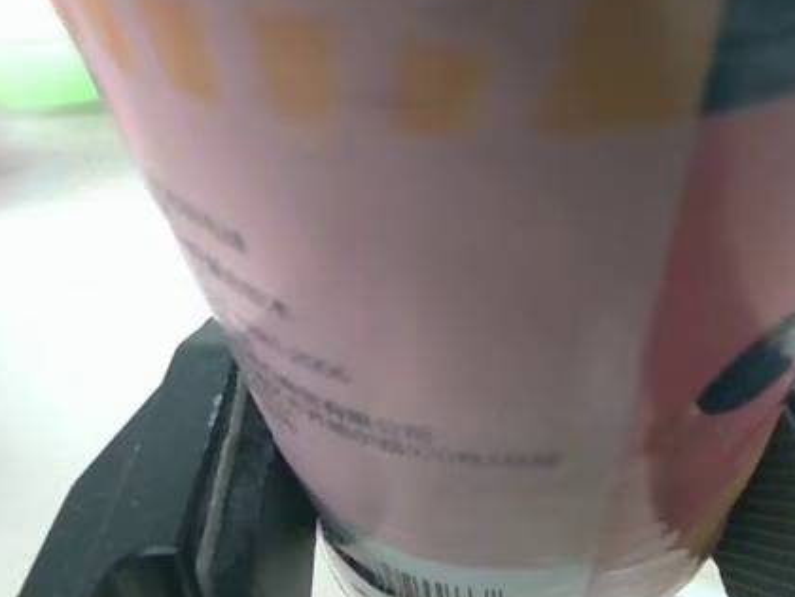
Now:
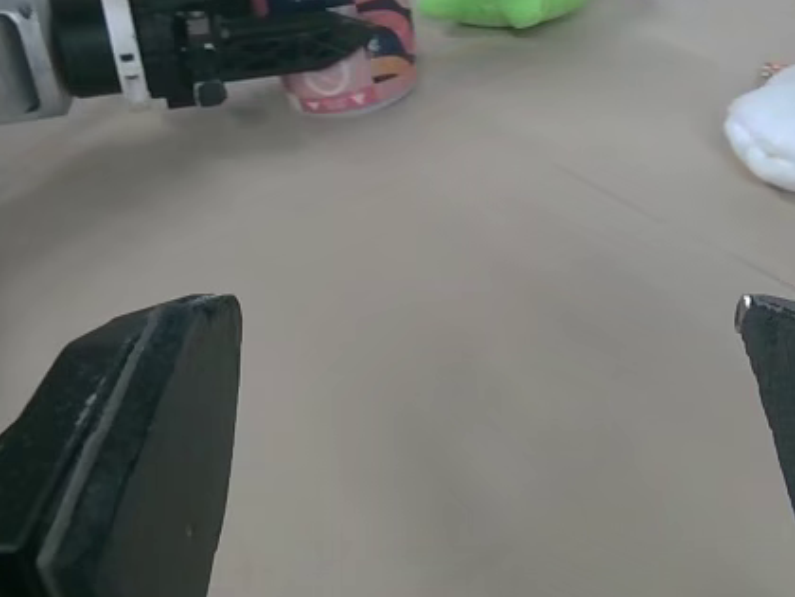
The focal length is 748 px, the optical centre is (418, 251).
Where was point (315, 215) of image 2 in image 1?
out of view
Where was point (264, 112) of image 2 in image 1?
out of view
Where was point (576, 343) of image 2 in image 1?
out of view
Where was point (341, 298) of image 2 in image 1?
out of view
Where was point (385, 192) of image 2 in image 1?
out of view
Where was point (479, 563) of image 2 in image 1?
out of view
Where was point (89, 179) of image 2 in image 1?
out of view
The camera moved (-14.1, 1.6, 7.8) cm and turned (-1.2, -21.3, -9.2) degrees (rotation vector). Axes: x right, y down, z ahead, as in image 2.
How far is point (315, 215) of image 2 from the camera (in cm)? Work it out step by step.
Same point in image 1: out of view, so can't triangulate
Depth by eye ≈ 29.6 cm
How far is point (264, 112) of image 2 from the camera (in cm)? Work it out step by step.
Same point in image 1: out of view, so can't triangulate
Depth by eye ≈ 36.6 cm
